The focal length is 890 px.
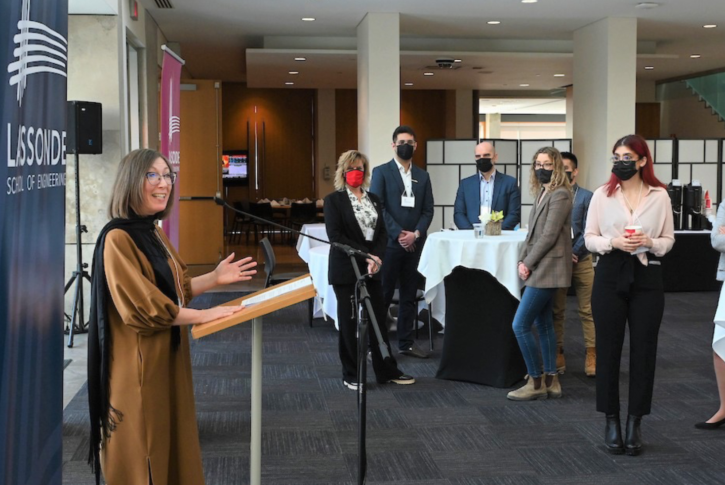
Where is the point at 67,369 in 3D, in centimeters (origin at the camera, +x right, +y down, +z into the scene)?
(-212, 92, 650)

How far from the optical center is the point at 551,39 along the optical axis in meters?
13.6

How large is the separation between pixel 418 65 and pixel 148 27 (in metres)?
5.58

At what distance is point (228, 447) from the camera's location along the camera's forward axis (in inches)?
187

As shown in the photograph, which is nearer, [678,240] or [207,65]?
[678,240]

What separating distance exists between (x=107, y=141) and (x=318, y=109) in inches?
468

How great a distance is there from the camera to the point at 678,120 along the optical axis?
714 inches

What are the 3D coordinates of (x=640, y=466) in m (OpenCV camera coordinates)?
(1.37, 1.11, 4.34)

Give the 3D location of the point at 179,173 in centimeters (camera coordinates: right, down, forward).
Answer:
(-239, -90, 1173)

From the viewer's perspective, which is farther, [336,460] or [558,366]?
[558,366]

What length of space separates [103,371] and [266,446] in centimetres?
199

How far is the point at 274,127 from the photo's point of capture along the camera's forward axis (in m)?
20.0

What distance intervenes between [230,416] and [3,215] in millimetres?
3455

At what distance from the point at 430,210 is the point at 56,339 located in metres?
4.70

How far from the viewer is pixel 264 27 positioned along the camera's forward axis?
40.0ft

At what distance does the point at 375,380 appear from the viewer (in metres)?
6.24

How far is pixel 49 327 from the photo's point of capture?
2.44 meters

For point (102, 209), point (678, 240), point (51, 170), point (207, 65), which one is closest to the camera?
point (51, 170)

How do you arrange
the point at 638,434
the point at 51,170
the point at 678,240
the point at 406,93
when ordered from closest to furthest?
the point at 51,170, the point at 638,434, the point at 678,240, the point at 406,93

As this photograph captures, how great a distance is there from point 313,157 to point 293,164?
0.49 metres

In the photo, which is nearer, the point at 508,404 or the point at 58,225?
the point at 58,225

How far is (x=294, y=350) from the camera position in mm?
7391

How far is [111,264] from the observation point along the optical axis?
2.85 meters
